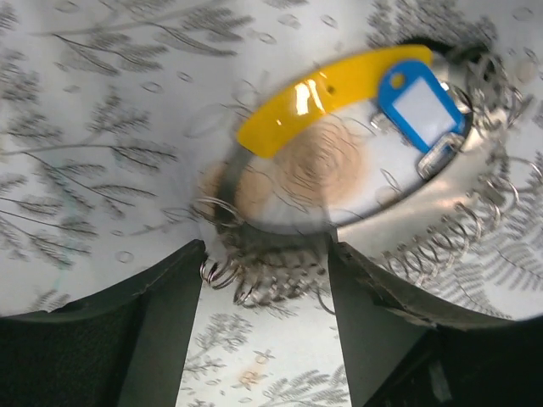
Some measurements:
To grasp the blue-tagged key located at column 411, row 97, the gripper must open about 2.4 centimeters.
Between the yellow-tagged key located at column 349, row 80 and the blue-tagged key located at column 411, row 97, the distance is 2.6 centimeters.
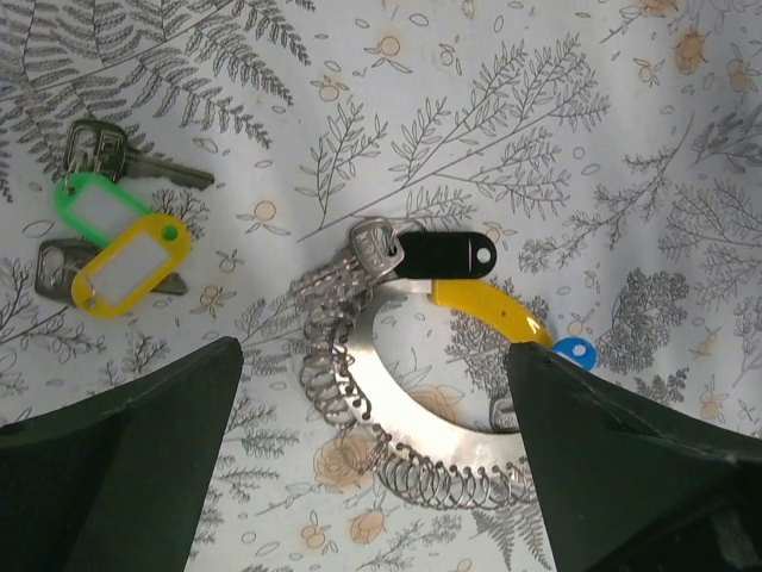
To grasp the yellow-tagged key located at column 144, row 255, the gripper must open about 2.2 centimeters.
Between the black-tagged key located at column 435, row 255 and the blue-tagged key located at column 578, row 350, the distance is 8.9 centimeters.
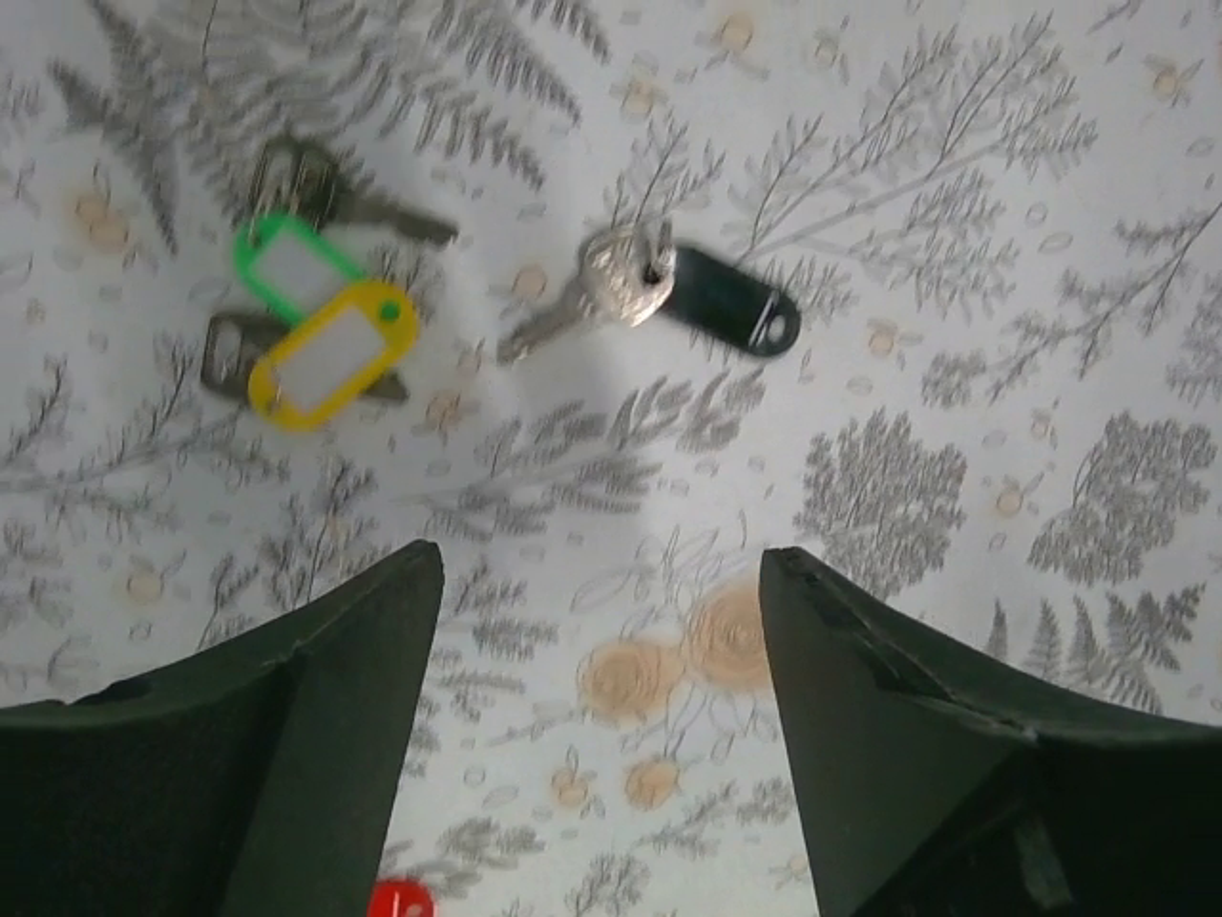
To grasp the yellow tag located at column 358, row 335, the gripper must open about 2.3 centimeters.
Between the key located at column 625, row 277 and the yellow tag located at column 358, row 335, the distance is 7.4 centimeters.
